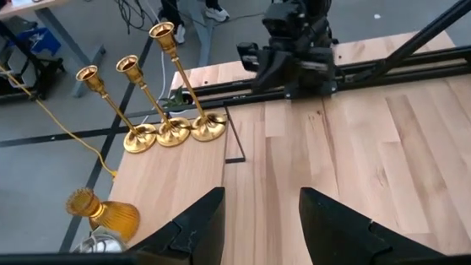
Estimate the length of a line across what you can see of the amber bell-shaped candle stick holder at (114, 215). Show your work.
True size ≈ 10.2 cm
Edges: (67, 199), (137, 227)
Apparent size = sqrt((137 - 67)^2 + (227 - 199)^2) = 75 px
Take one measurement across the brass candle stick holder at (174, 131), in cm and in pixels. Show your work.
True size ≈ 16.5 cm
Edges: (129, 55), (180, 143)
Apparent size = sqrt((180 - 129)^2 + (143 - 55)^2) = 102 px
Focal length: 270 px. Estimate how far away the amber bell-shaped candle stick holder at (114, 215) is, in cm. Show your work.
Depth = focal length * true size / apparent size = 270 * 10.2 / 75 = 36.7 cm
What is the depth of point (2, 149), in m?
2.26
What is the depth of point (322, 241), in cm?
8.4
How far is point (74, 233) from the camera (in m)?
1.62
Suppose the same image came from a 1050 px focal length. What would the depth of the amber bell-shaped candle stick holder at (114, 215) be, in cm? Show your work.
Depth = focal length * true size / apparent size = 1050 * 10.2 / 75 = 142.8 cm
